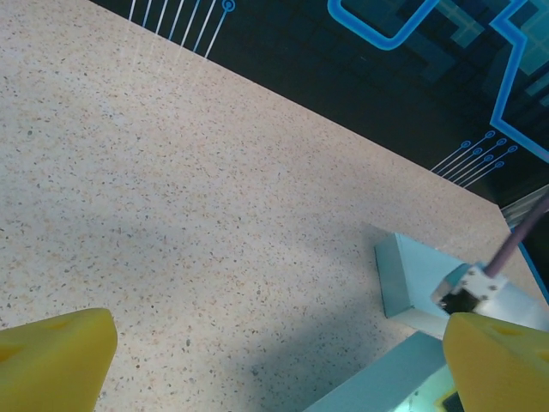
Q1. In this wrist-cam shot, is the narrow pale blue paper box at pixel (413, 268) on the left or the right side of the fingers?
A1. Right.

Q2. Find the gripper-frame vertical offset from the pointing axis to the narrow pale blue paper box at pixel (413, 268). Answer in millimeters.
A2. 186 mm down.

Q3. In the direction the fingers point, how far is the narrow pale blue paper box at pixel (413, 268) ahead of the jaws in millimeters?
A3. Approximately 271 mm.

